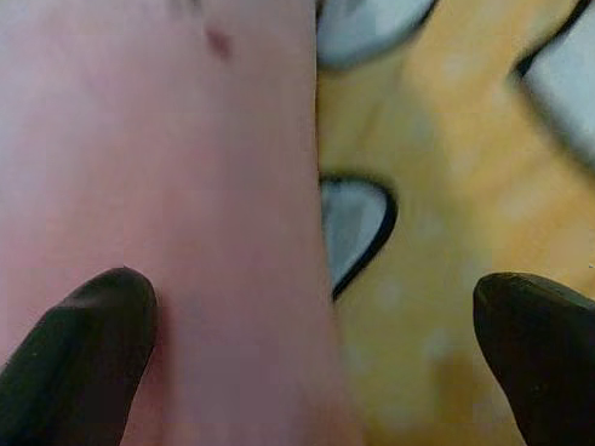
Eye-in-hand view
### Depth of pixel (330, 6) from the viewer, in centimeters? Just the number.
24.8

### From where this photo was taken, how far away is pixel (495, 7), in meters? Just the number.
0.181

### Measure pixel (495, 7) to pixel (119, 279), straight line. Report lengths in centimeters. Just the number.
16.3

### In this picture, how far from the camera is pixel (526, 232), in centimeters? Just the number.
14.4

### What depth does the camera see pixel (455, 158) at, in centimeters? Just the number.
16.8

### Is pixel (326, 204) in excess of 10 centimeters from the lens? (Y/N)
Y.

